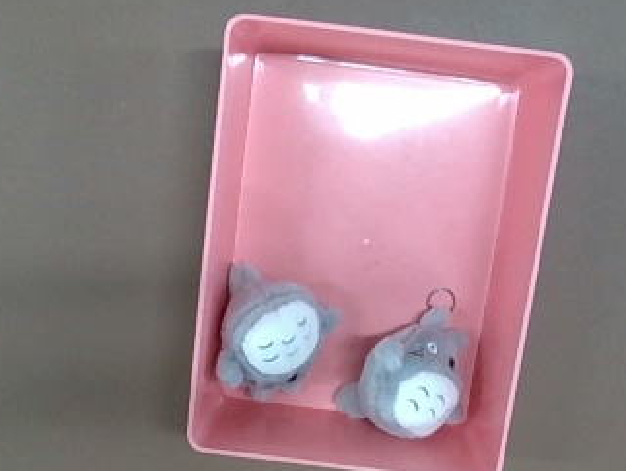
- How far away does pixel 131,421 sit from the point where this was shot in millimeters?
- about 670 mm
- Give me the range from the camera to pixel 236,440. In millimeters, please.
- about 586 mm
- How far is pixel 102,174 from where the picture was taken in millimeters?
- about 640 mm
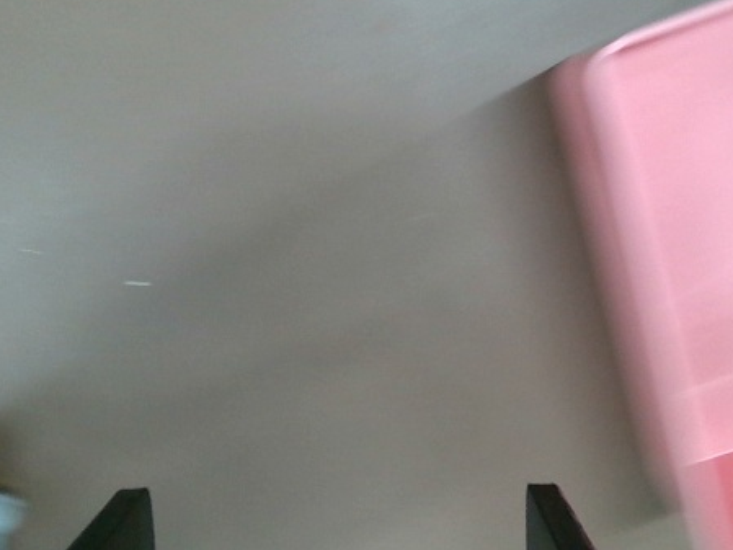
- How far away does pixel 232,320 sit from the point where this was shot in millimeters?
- about 415 mm
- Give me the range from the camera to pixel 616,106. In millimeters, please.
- about 373 mm
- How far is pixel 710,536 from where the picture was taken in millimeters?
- about 391 mm
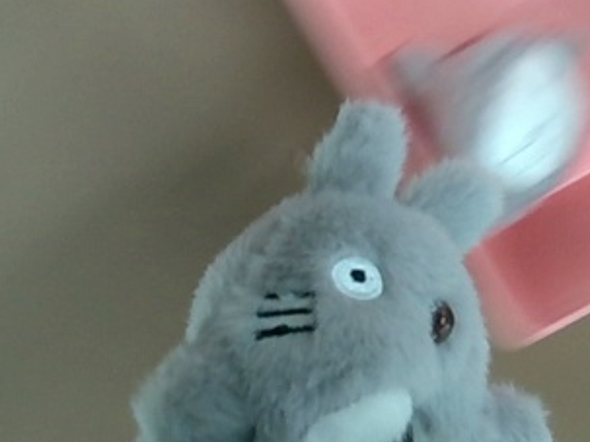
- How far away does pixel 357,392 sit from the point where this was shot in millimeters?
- about 131 mm
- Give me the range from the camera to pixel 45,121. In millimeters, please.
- about 414 mm
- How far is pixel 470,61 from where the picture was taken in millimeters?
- about 364 mm
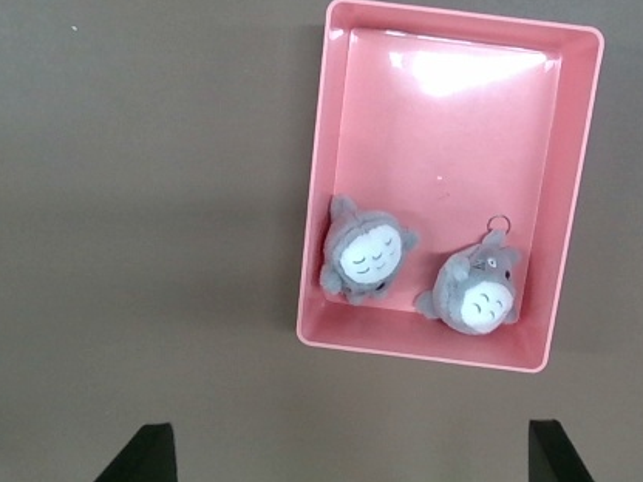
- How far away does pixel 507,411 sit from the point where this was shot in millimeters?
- about 680 mm
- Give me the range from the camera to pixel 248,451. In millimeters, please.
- about 744 mm
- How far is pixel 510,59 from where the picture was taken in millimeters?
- about 583 mm
